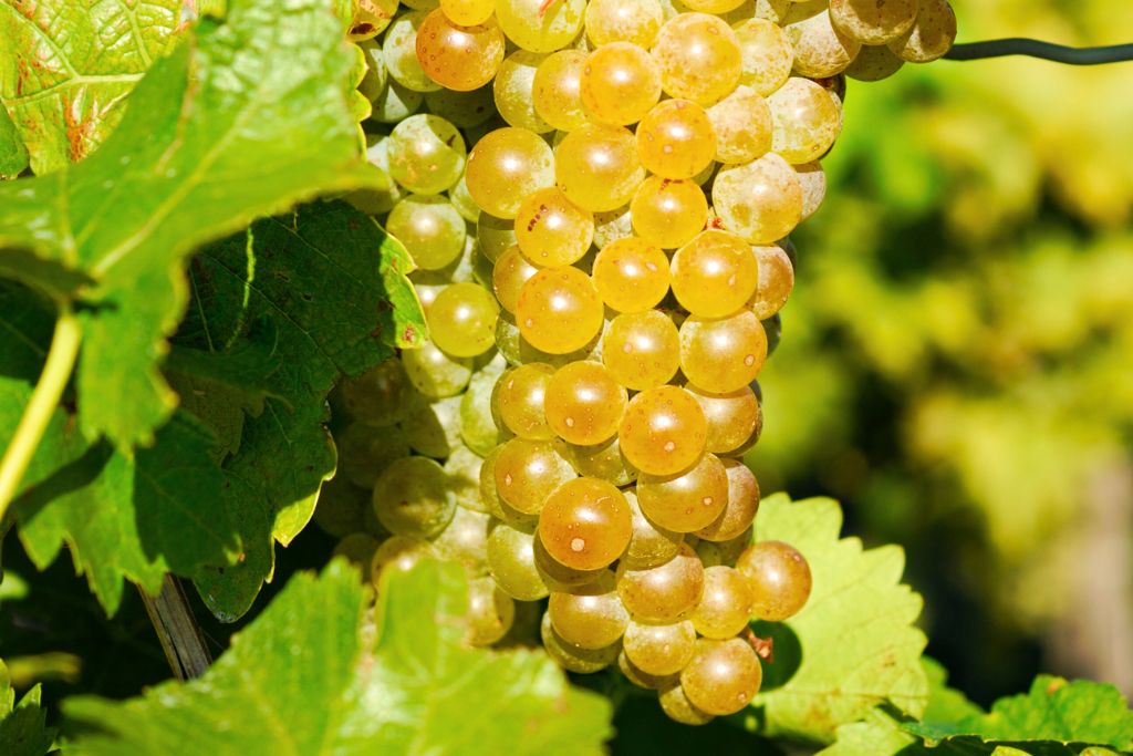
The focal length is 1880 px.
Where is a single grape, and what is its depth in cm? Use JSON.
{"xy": [585, 524], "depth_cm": 28.1}
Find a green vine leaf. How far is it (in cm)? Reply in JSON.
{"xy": [839, 630], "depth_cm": 35.3}
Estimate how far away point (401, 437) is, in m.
0.313
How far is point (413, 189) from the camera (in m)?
0.298
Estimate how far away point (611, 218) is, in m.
0.289
